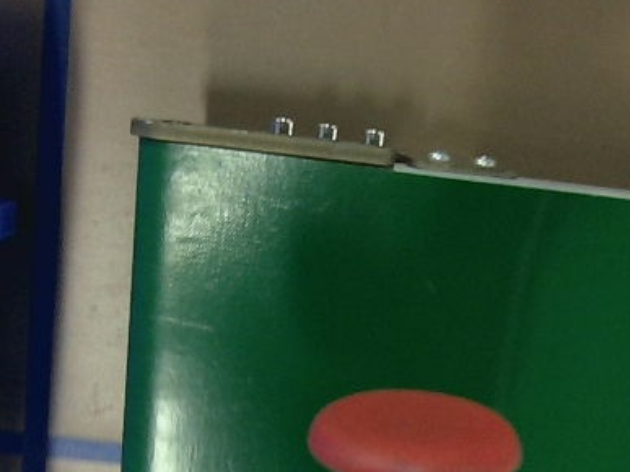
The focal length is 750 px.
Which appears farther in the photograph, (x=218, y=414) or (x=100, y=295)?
(x=100, y=295)

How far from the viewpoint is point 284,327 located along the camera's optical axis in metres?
0.24

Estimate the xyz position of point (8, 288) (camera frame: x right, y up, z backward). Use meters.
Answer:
(-0.125, -0.022, -0.314)

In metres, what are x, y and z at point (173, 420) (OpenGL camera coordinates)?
(-0.047, -0.061, -0.250)

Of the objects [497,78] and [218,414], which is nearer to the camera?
[218,414]

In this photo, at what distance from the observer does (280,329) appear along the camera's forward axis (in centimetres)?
24.5

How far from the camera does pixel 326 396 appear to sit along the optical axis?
0.814 feet

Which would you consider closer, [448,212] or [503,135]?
[448,212]

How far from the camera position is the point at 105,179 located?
306mm

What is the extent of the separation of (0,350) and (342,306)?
0.528 ft

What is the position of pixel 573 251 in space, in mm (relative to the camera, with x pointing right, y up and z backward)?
(83, -5, -239)

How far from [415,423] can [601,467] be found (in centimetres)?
13.4

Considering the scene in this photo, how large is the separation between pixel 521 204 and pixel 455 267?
0.095 feet

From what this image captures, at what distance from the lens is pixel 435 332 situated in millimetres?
244

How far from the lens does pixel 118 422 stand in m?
0.32

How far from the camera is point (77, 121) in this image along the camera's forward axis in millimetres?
302

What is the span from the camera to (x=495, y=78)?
0.976ft

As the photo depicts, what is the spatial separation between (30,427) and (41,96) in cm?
13.9

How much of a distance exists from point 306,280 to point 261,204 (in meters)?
0.03

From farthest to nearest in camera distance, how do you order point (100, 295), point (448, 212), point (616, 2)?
point (100, 295) → point (616, 2) → point (448, 212)

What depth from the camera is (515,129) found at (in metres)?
0.30

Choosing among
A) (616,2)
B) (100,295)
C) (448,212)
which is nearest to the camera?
(448,212)

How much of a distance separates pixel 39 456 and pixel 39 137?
0.447 ft
